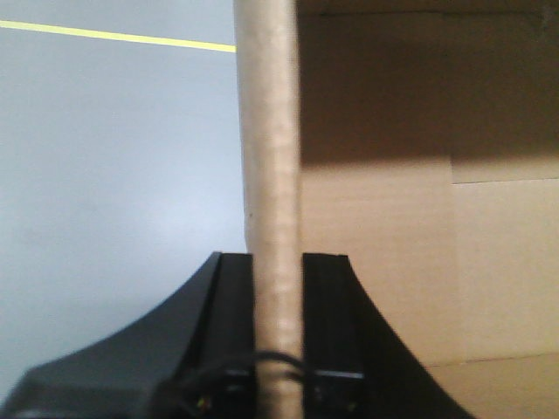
**Check the photo: how much farther is the spot at pixel <400, 182> than the spot at pixel <245, 305>?
Options: 39.2cm | 21.5cm**
21.5cm

**Does the spot at pixel <258, 140> lie farther from the camera than the spot at pixel <353, 215>?
Options: Yes | No**
No

**What is the direct line distance between the spot at pixel <353, 215> and the spot at pixel <258, 140>?
Options: 21.8cm | 15.2cm**
21.8cm

**Estimate the true distance between the spot at pixel <245, 305> and the spot at pixel <368, 97>.
Options: 54.8cm | 25.2cm | 11.6cm**
25.2cm

**Camera-to-spot at pixel <328, 400> range?
Options: 7.4cm | 5.0cm | 10.8cm | 15.7cm**
7.4cm

**Give me the range from the camera to the spot at pixel <368, 97>.
Options: 21.9cm | 10.5cm | 31.5cm | 15.1cm**
31.5cm

**Let me know the depth of the spot at pixel <418, 137>.
Options: 119.9cm | 32.0cm | 232.2cm | 62.0cm**
32.0cm

